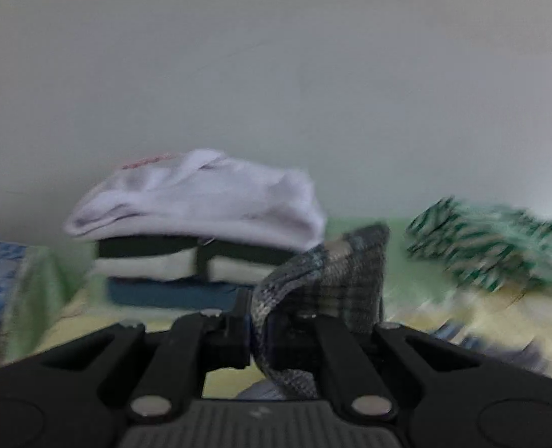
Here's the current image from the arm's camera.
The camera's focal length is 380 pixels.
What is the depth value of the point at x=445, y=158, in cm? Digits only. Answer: 55.8
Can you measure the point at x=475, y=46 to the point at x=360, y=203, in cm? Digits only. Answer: 32.0
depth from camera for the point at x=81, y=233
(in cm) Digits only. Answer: 36.0
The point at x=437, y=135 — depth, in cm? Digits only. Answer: 54.2
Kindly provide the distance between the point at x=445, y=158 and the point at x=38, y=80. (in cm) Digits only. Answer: 68.3
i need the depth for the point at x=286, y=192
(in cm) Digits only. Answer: 41.0
